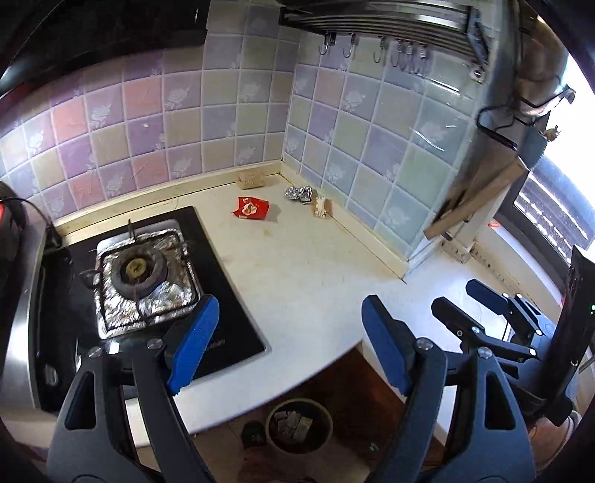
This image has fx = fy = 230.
Q1. Width of the flat red wrapper located at (x=251, y=208) please. Give it in centimeters. A rough figure will do.
A1. Roughly 8 centimetres.

Q2. Estimate the distance between the camera and the pale counter located at (x=298, y=268). Give it in centimeters. A rough figure will do.
A2. Roughly 47 centimetres.

Q3. Depth of the small tan packet located at (x=321, y=206) from the viewer? Give it in centimeters. A rough figure will do.
A3. Roughly 57 centimetres.

Q4. How far off is the pale counter located at (x=298, y=268) from the small tan packet located at (x=321, y=206)? Give it in centimeters. A rough figure will do.
A4. Roughly 18 centimetres.

Q5. The round bin located at (x=299, y=427) is how far from the flat red wrapper located at (x=251, y=208)? Give it in centimeters. A rough figure will do.
A5. Roughly 88 centimetres.

